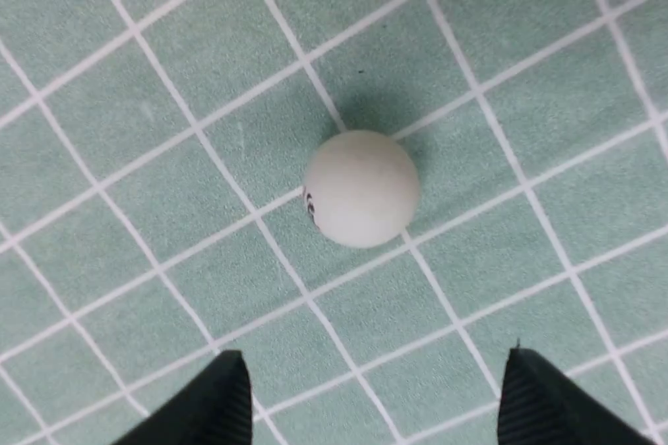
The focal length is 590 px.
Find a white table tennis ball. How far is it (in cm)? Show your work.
Position in the image: (360, 185)
Endpoints: (361, 130), (361, 247)
Size in pixels = 247 - 130 = 117 px
Real size ≈ 3.8 cm
Depth = focal length × real size / size in pixels = 590 × 3.8 / 117 = 19.2 cm
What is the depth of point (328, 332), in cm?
24.4
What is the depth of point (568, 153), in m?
0.211
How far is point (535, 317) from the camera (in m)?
0.233
